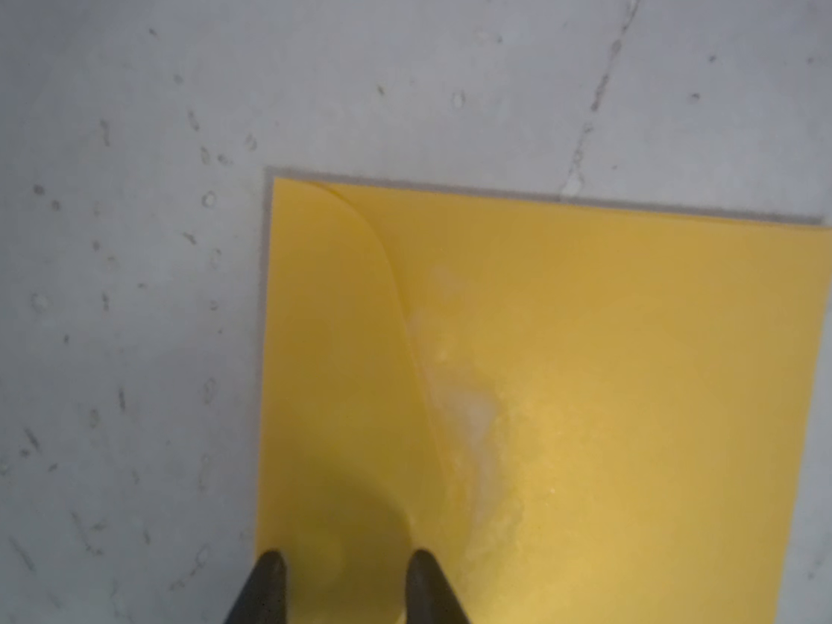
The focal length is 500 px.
approach-axis distance from fingertips to the task envelope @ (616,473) - 0.5 inches
the task envelope sideways correction - right by 2.1 inches
